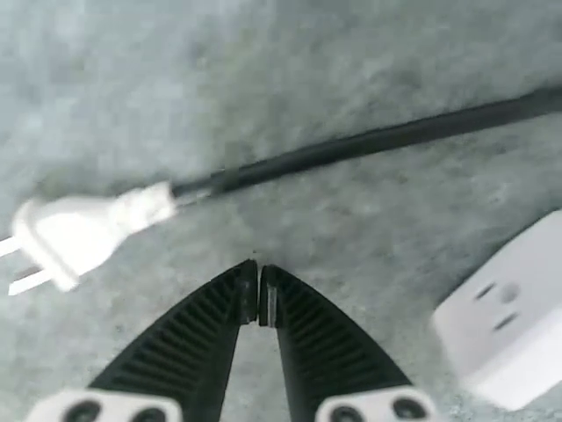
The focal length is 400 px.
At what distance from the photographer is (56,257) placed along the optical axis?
124 millimetres

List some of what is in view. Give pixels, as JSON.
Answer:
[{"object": "black cord", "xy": [368, 140]}]

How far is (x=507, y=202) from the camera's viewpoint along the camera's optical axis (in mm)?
111

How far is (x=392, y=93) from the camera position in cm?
9.7

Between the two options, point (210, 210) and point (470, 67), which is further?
point (210, 210)

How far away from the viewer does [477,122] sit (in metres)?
0.099

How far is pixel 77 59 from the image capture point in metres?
0.095

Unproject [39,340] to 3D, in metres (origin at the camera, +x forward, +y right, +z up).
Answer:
(0.150, -0.089, -0.050)

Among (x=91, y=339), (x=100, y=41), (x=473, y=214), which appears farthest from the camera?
(x=91, y=339)

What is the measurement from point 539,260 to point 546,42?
54 mm

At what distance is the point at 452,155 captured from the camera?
0.104 metres

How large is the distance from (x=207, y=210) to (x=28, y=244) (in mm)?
56

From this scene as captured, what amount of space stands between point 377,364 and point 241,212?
5.4cm

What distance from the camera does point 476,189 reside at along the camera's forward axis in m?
0.109

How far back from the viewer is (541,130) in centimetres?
10.0

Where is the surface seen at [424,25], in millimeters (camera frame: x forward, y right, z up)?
(89, 33, 40)

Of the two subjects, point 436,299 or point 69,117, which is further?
point 436,299

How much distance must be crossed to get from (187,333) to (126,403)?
0.080ft
